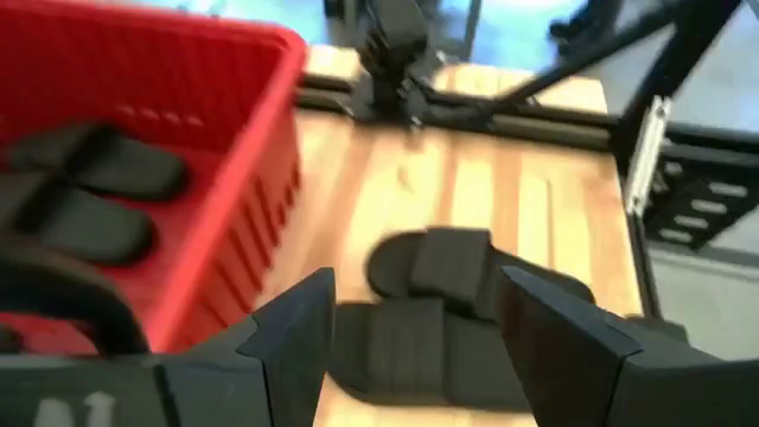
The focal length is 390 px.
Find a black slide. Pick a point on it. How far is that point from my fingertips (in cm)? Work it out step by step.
Where the fingertips would meet: at (417, 284), depth ≈ 11.0 cm
Black slide: at (112, 164), depth ≈ 51.2 cm
Forward = object depth - fingertip depth = 51.2 - 11.0 = 40.2 cm
Right of the fingertips ≈ -37.3 cm
Down from the fingertips ≈ -9.1 cm
Straight-line distance = √(forward² + right² + down²) = √(40.2² + (-37.3)² + (-9.1)²) = 55.6 cm
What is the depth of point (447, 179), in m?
0.561
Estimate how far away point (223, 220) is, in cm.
27.1
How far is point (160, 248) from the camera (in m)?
0.480
